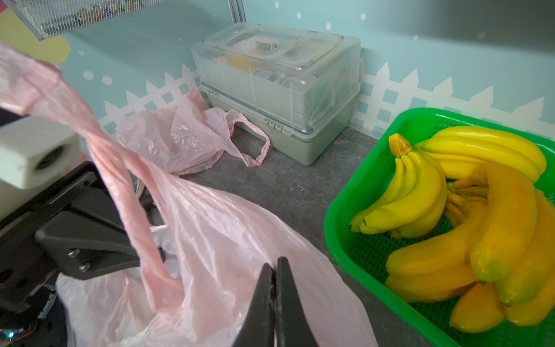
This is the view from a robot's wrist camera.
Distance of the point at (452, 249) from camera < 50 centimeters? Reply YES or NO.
YES
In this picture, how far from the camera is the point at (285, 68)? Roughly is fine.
~37 centimeters
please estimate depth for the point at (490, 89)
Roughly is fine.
~34 centimeters
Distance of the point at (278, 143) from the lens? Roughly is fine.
~49 centimeters
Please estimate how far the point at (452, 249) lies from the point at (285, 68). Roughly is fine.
~36 centimeters
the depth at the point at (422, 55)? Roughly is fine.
~39 centimeters
